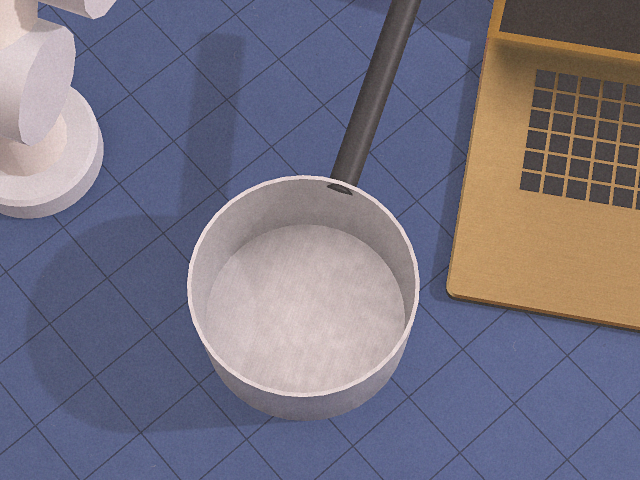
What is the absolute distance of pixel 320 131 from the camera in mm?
1086

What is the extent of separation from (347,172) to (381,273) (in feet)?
0.36

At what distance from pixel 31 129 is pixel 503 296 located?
15.23 inches

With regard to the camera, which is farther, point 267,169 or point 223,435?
point 267,169

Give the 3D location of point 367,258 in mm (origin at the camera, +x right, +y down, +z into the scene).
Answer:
(38, 15, 1043)

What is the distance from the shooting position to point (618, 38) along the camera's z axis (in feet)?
3.53

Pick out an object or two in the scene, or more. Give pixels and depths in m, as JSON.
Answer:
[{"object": "pot", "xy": [311, 273], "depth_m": 1.039}]

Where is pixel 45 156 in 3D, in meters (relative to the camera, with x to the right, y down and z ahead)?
(-0.217, -0.066, 1.020)

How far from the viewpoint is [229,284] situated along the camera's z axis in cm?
103.6

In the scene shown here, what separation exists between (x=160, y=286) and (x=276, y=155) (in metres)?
0.15

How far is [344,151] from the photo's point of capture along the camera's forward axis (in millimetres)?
973

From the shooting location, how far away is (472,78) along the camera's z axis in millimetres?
1101

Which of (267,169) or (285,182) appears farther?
(267,169)

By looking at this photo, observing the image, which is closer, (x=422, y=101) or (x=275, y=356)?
(x=275, y=356)

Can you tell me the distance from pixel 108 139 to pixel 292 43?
0.586ft

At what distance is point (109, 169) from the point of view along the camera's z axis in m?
1.07

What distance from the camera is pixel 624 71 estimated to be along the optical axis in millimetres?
1089

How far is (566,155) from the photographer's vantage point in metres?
1.06
